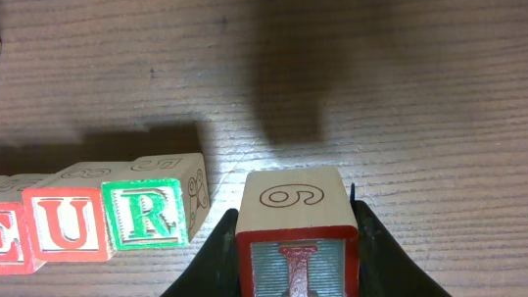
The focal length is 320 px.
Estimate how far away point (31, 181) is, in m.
0.137
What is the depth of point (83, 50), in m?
0.136
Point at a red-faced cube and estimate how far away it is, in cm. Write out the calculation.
Position in the image: (7, 258)
Edges: (11, 177), (11, 273)
Size in the image = 273 - 177 = 96 px
Real size ≈ 4.0 cm
Distance = focal length × real size / size in the image = 320 × 4.0 / 96 = 13.3 cm
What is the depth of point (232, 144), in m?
0.143
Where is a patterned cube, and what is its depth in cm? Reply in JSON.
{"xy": [63, 202], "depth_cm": 11.6}
